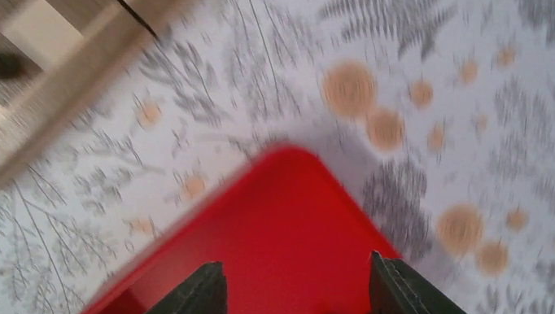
sensor-to-red tray at (277, 228) distance:
254 millimeters
the spot at pixel (373, 233) depth value:
258 millimeters
the spot at pixel (455, 300)/the spot at pixel (38, 70) closer to camera:
The spot at pixel (38, 70)
camera depth of the spot at pixel (434, 61):
258 millimeters
Euclidean distance the spot at pixel (525, 275) to the red tray at (277, 228):
221 millimeters
the spot at pixel (146, 275) / the spot at pixel (455, 300) distance:
244 millimeters
greater camera distance (the spot at pixel (146, 275), the spot at pixel (525, 275)):
The spot at pixel (525, 275)
